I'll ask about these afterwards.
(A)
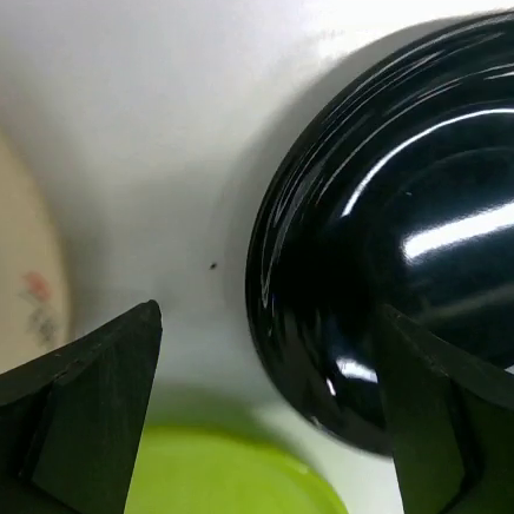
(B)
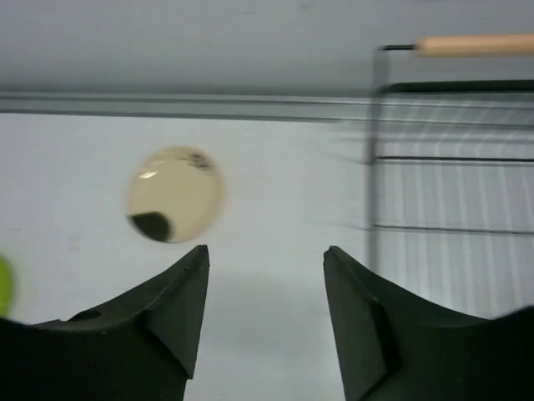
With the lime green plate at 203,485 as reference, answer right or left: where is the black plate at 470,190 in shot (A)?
Right.

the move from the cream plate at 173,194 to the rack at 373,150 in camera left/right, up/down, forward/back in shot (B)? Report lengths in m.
0.295 m right, 0.063 m up and 0.011 m back.

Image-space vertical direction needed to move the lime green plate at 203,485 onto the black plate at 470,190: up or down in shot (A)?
Up.

